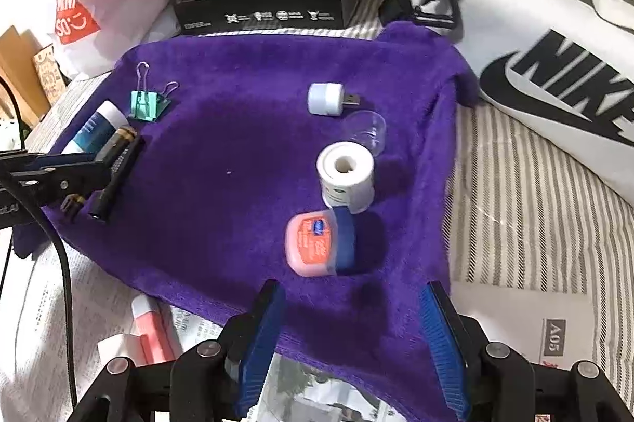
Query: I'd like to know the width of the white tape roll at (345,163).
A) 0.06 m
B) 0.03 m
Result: B)
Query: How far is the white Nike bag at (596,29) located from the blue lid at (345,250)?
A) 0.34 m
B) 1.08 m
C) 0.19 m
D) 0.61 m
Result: C)
